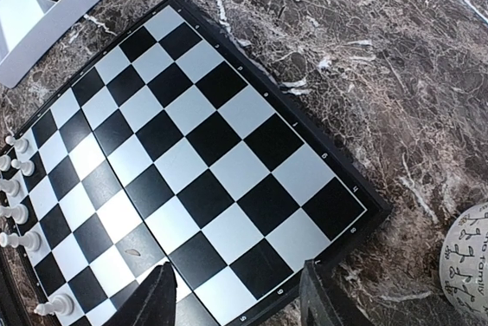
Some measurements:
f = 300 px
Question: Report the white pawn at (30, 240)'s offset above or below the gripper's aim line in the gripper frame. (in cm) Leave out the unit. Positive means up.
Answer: -9.1

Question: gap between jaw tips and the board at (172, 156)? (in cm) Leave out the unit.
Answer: 13.9

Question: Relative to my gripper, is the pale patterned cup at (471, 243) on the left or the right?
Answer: right

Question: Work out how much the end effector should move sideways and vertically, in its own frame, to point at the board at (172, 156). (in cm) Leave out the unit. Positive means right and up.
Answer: [-4.9, -2.6]

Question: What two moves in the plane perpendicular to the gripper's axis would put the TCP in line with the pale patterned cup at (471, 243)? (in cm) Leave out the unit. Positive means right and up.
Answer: [14.4, -3.4]

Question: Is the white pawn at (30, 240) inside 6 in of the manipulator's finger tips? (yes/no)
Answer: No.

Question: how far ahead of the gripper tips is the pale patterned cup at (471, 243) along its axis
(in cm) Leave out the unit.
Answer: 2.9

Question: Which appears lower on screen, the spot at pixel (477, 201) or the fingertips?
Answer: The fingertips.

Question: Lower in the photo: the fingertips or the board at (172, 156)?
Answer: The fingertips.

